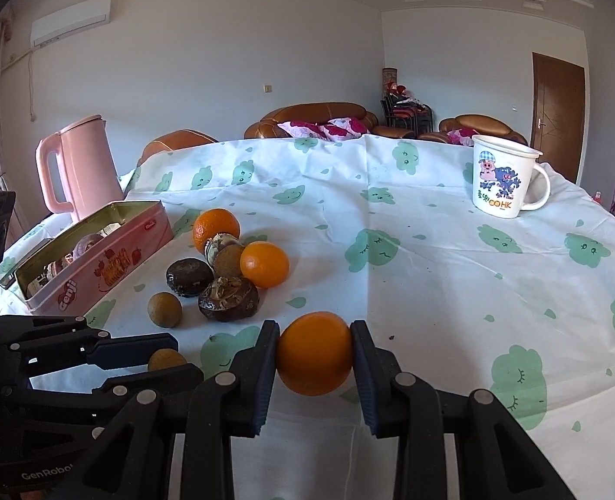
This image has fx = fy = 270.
Compute the depth of the round table at column 439, row 264 in camera coordinates. Round it. Say it as you would aloud. -> twenty-one centimetres
Compute the depth of the white cartoon mug at column 502, row 177 in camera coordinates. Round it. Say it as you would aloud. -> twenty-six centimetres
Compute the depth of the tin at column 97, row 260 in camera coordinates. Round it. Say it as you would aloud. -> twenty centimetres
Compute the depth of the spot at column 258, row 154 in camera coordinates. Round it. Say it as you would aloud. -> forty-seven centimetres
